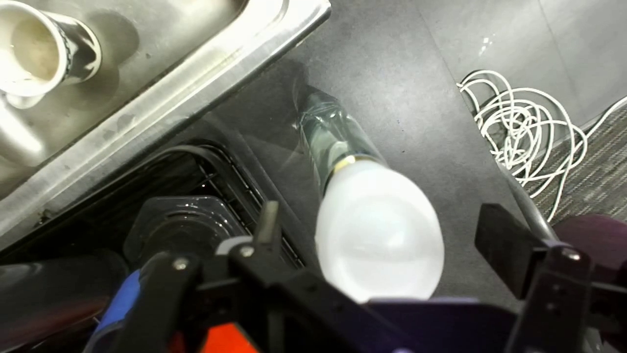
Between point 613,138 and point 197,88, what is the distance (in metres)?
1.63

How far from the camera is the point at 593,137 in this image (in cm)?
136.3

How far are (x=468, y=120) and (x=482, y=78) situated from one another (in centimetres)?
102.1

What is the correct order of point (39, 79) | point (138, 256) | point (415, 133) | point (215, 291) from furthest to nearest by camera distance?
1. point (39, 79)
2. point (415, 133)
3. point (138, 256)
4. point (215, 291)

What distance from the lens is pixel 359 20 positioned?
1.020ft

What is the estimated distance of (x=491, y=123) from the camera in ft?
4.21

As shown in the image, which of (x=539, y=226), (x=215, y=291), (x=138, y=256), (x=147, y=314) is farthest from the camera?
(x=539, y=226)

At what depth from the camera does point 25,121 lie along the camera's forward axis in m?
0.42

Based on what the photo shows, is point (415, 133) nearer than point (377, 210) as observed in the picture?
No

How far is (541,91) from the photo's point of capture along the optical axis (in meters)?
1.27

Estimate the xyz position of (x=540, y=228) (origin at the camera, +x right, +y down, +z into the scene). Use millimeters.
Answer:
(318, 73, 505)

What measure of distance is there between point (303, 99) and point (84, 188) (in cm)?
22.1

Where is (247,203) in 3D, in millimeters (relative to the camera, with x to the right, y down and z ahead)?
(-58, 24, 313)

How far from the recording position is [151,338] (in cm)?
7.9

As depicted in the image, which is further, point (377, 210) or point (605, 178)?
point (605, 178)

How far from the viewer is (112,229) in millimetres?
315

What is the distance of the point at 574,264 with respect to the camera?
0.11 m

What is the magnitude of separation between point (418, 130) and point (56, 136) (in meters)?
0.42

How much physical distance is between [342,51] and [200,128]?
148mm

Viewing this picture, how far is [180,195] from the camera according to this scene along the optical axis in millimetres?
287

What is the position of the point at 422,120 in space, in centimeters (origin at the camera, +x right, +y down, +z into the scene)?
(10.6, -5.4, 34.9)

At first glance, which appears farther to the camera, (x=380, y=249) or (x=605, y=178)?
(x=605, y=178)

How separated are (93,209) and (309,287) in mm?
286
